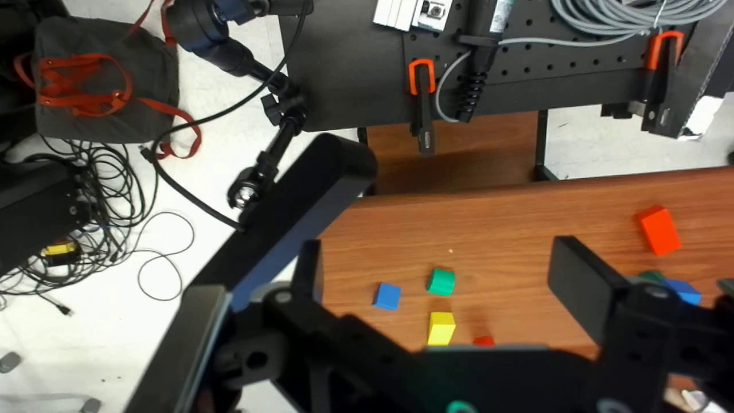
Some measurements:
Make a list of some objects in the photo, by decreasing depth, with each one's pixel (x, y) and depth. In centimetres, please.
black cable bundle: [118, 210]; 145.4 cm
gray bag: [95, 80]; 106.7 cm
yellow block: [442, 326]; 58.8 cm
blue block: [387, 297]; 58.2 cm
green block: [441, 281]; 56.9 cm
green block: [655, 276]; 54.2 cm
red block: [658, 226]; 52.3 cm
blue block: [688, 293]; 49.1 cm
orange and black clamp: [422, 84]; 48.8 cm
orange and black clamp: [665, 49]; 47.0 cm

